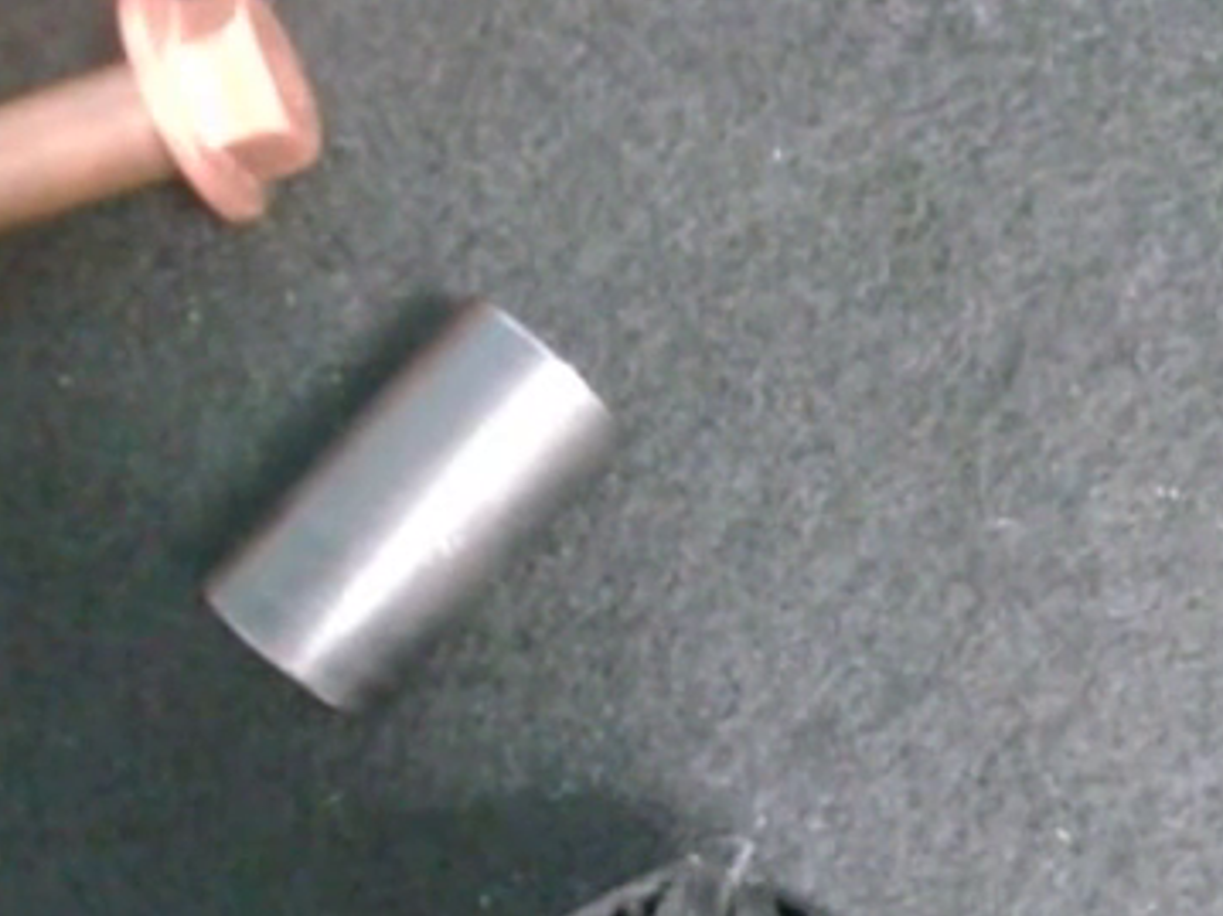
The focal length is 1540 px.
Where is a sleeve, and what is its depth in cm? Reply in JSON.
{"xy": [413, 502], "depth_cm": 12.7}
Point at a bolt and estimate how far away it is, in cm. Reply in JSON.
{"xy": [1, 161], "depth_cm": 13.6}
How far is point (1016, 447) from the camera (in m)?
0.15
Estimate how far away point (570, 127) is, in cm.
14.9
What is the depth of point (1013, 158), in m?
0.15
